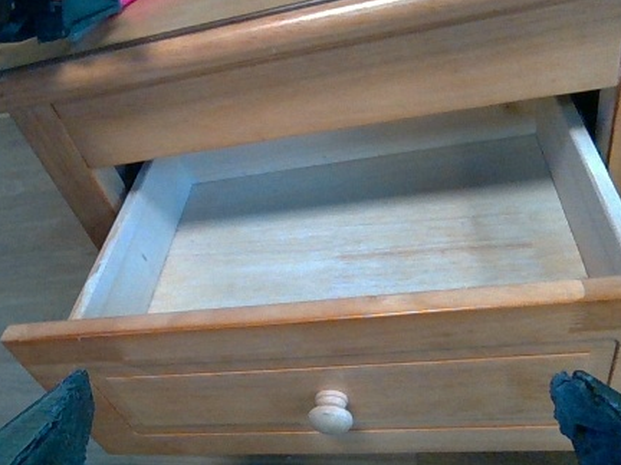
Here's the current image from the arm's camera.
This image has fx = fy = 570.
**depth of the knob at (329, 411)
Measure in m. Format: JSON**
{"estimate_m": 0.320}

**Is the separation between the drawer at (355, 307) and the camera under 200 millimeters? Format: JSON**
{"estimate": false}

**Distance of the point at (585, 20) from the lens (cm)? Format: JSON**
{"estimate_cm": 34.1}

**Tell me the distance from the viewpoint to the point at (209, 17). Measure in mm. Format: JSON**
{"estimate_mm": 366}

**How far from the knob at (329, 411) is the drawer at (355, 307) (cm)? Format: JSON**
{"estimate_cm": 7.5}

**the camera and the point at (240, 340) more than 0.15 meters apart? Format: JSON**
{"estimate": true}

